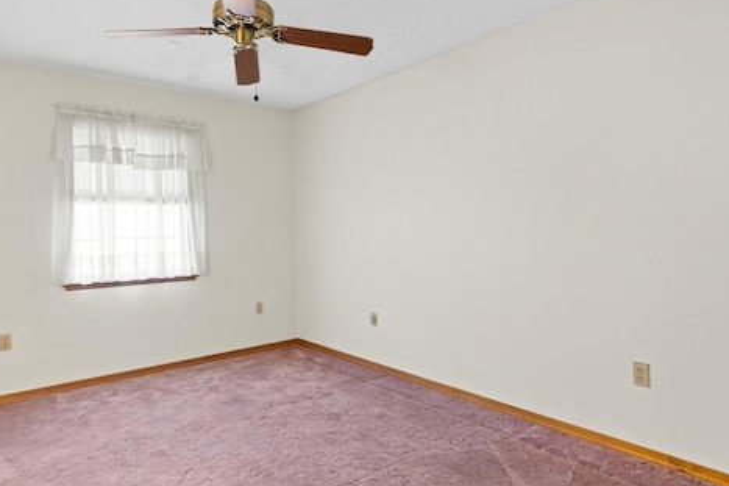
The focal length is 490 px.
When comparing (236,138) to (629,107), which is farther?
(236,138)

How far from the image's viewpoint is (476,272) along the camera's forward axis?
3404 mm

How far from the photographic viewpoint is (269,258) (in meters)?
4.84

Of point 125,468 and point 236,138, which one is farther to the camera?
point 236,138

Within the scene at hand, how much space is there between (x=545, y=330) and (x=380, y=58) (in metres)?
2.15

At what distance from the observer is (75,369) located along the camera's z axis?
3.63 m

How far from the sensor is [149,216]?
396 centimetres

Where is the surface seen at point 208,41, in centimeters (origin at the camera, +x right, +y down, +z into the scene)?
(-102, -131, 307)

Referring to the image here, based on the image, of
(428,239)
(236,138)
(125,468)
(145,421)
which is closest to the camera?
(125,468)

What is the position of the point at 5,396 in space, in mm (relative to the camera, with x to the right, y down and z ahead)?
(-2510, 1069, 3287)

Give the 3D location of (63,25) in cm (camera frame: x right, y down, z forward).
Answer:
(-179, -129, 273)

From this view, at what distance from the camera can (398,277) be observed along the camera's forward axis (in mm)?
3979

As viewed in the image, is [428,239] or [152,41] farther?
[428,239]

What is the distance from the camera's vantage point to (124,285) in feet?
12.6

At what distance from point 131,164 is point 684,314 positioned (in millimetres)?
3809

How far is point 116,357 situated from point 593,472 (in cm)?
337

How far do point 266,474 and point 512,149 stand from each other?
2.35m

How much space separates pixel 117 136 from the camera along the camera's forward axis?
3.77 metres

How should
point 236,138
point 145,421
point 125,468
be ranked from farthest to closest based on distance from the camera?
point 236,138 → point 145,421 → point 125,468

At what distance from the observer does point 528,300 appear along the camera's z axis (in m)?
3.13

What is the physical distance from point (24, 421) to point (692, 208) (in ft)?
12.9

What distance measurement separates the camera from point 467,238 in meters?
3.45

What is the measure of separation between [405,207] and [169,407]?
2.23 metres
